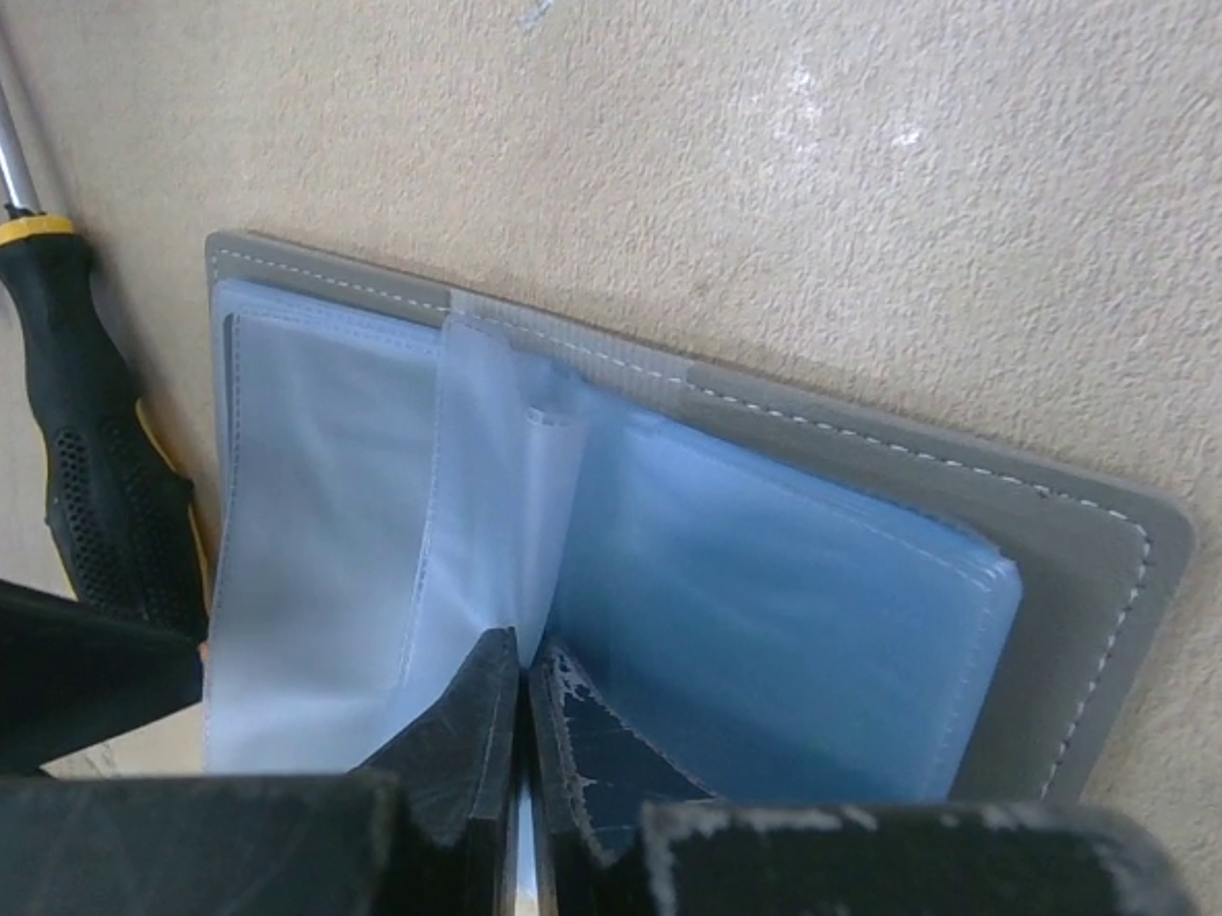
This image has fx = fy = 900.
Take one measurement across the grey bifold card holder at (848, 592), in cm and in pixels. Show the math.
True size ≈ 14.5 cm
Opposite edges: (226, 502), (1190, 555)
Apparent size = sqrt((1190 - 226)^2 + (555 - 502)^2) = 965 px
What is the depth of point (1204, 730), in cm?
9.8
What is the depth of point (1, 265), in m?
0.191
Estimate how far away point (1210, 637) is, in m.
0.095
